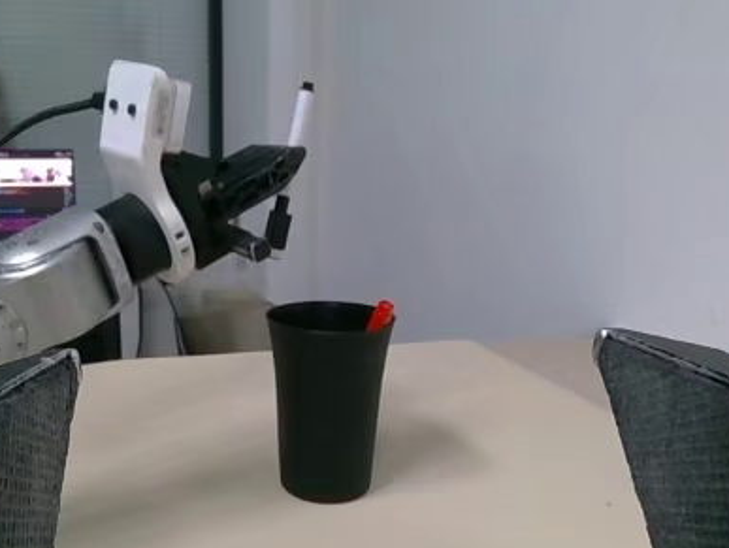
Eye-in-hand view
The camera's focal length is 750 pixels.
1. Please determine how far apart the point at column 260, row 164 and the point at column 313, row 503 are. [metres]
0.214 metres
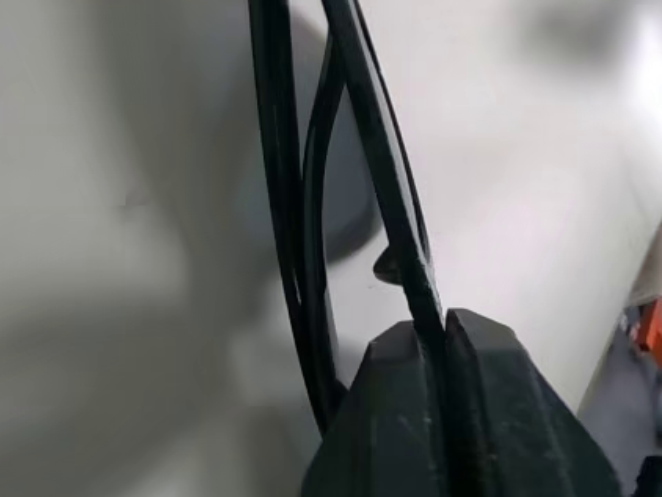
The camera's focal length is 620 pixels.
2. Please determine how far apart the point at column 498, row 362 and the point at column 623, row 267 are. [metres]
0.175 metres
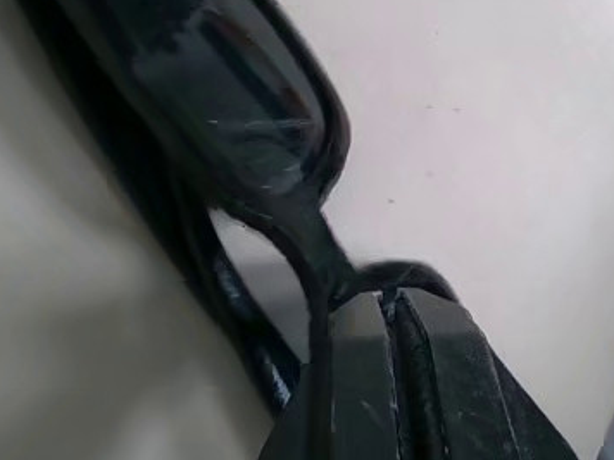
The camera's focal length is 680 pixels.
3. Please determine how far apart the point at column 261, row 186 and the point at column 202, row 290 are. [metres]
0.024 metres
